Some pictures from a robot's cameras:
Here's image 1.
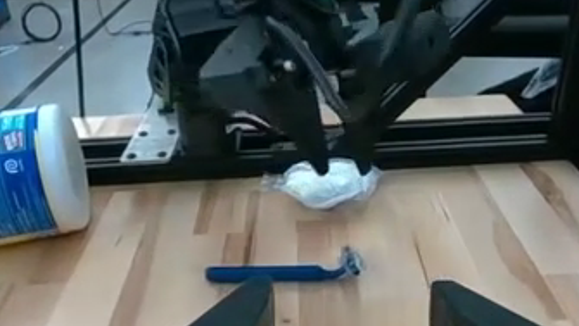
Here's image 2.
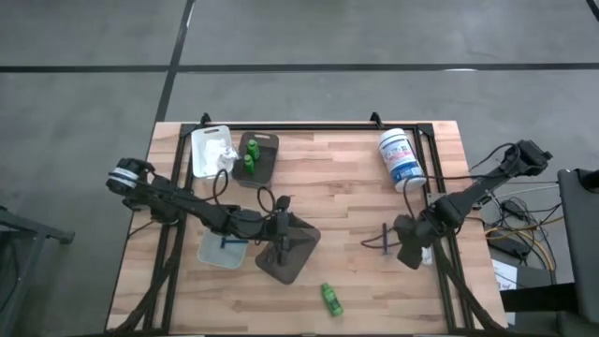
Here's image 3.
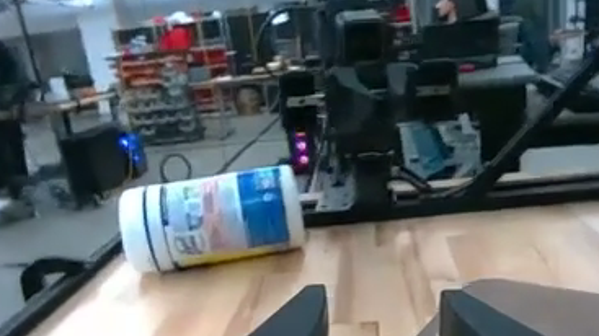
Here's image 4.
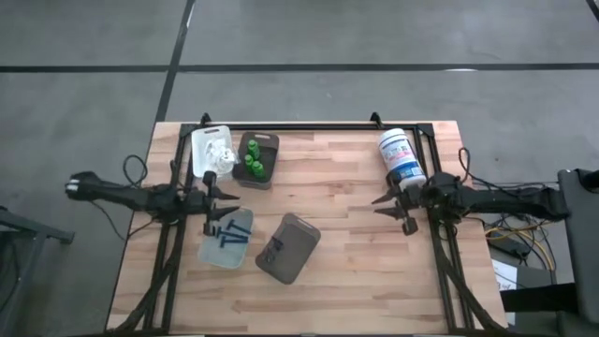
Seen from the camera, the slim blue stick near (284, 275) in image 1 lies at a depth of 408 mm.
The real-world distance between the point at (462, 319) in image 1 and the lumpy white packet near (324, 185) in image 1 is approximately 385 mm.
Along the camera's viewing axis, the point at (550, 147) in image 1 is 545 mm out.
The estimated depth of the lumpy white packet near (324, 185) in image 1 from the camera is 471 mm.
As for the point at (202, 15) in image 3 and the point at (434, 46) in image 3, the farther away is the point at (202, 15) in image 3.
